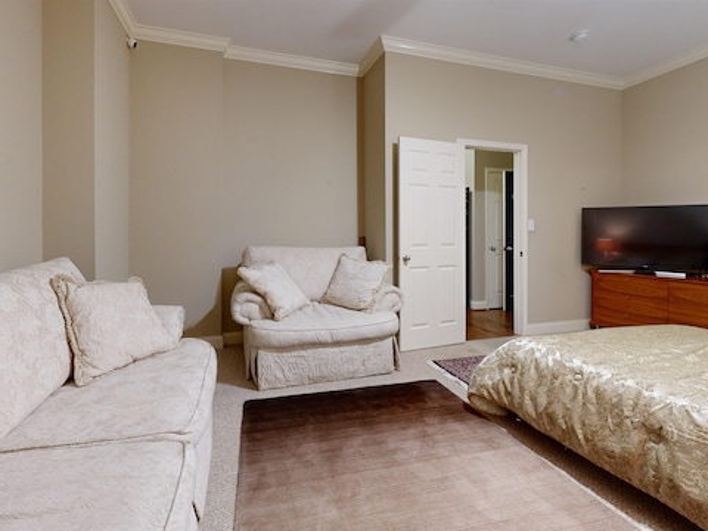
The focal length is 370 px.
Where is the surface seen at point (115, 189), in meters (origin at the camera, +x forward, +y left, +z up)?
(2.73, 1.83, 0.58)

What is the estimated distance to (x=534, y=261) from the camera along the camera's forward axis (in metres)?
4.16

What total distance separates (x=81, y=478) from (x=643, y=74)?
18.6 ft

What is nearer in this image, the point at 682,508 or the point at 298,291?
the point at 682,508

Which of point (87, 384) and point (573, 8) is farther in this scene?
point (573, 8)

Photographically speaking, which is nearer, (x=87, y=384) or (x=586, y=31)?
(x=87, y=384)

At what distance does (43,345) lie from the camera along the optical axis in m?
1.33

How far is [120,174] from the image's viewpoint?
9.32 ft

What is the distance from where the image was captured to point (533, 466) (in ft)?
5.69

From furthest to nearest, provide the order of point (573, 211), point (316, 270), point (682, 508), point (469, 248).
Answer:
point (469, 248) > point (573, 211) > point (316, 270) > point (682, 508)

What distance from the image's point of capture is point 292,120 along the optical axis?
12.3ft

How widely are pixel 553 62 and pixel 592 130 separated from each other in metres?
0.93

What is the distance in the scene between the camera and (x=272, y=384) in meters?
2.54

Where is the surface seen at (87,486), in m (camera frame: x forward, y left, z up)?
(0.85, 0.64, -0.53)

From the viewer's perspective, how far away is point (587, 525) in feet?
4.57

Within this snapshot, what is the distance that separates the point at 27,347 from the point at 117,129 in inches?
83.3

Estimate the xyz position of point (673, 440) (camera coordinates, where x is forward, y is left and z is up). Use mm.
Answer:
(1358, -1084, -599)

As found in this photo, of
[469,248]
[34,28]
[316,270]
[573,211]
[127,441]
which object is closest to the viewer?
[127,441]

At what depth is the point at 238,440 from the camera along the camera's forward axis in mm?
1894

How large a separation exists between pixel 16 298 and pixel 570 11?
13.3 feet

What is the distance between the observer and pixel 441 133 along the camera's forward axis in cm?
370

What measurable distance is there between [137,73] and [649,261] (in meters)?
5.14

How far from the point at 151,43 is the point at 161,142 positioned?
0.85 metres
